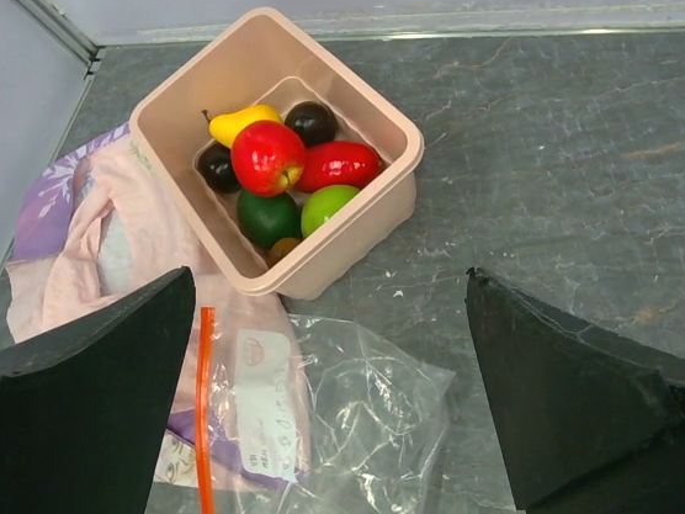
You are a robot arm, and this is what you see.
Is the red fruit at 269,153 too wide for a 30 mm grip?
yes
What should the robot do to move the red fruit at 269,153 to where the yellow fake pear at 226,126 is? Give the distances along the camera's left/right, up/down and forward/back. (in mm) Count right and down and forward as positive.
[-63, -44, 85]
